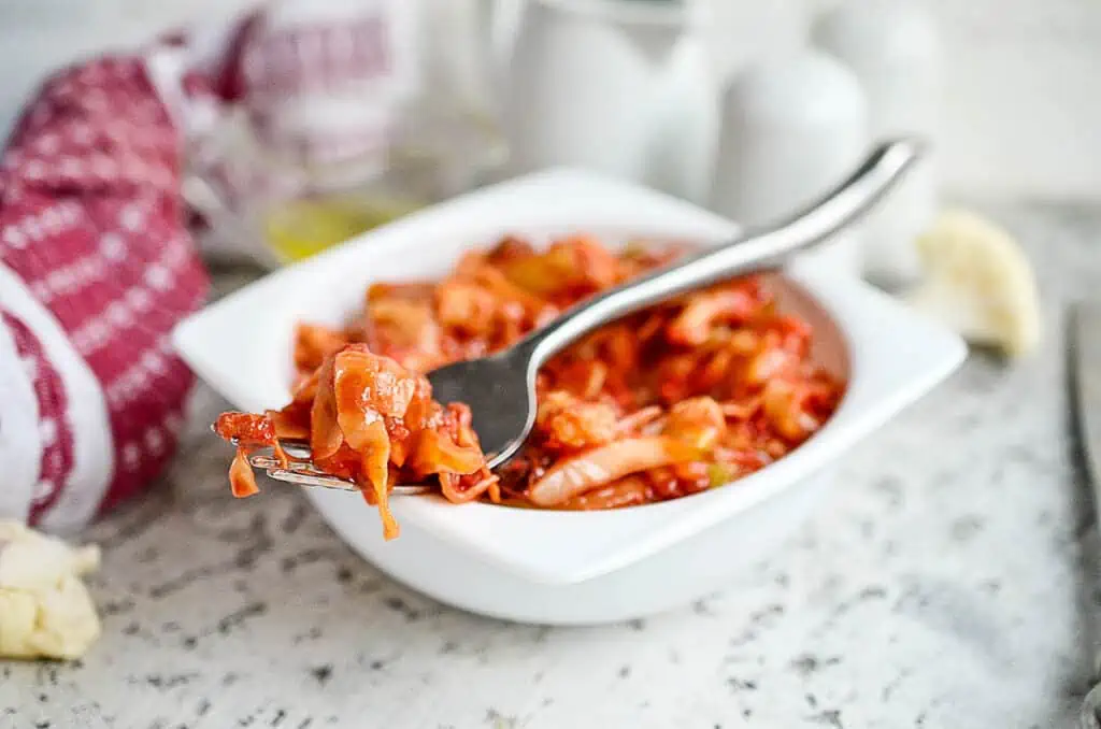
From the look of it, the metal fork located at x=696, y=271 is 17.2 in from the camera.
